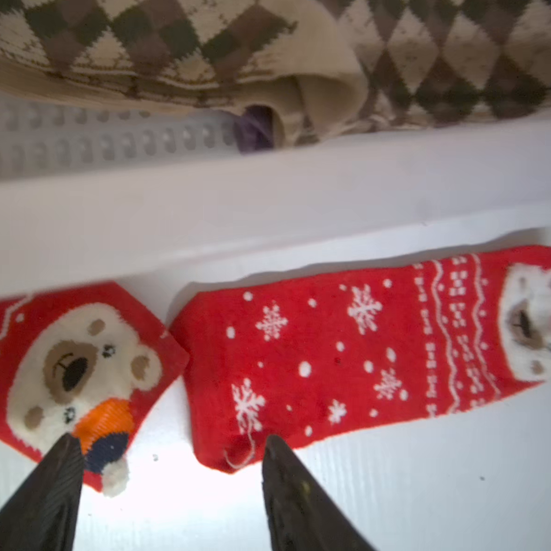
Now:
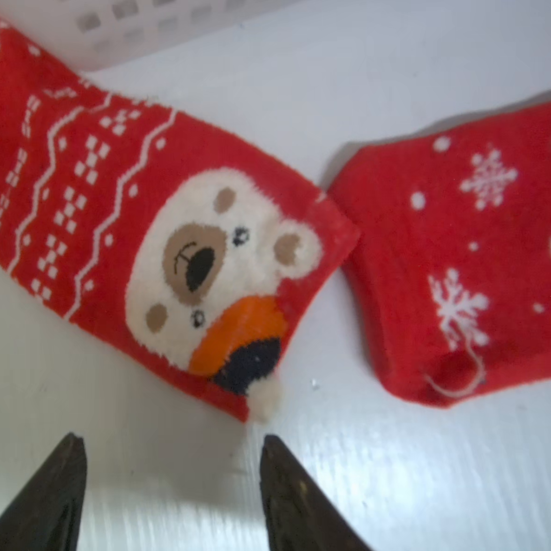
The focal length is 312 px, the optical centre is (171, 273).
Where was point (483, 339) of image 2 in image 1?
[258, 426]
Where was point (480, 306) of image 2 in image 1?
[260, 404]
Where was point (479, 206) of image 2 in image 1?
[266, 339]
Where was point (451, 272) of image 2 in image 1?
[246, 381]
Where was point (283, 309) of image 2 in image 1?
[132, 412]
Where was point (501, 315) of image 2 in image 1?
[270, 410]
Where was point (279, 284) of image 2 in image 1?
[132, 392]
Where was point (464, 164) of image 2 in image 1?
[259, 312]
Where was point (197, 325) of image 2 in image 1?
[68, 420]
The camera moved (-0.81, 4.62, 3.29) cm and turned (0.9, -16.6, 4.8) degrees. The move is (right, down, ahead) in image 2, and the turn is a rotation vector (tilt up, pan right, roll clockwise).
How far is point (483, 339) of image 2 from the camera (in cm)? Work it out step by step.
In image 1: (258, 426)
Lens distortion: small, but non-square pixels can throw off triangulation
Depth ~ 9.5 cm
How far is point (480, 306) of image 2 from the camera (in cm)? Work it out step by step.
In image 1: (260, 404)
Lens distortion: small, but non-square pixels can throw off triangulation
Depth ~ 9.6 cm
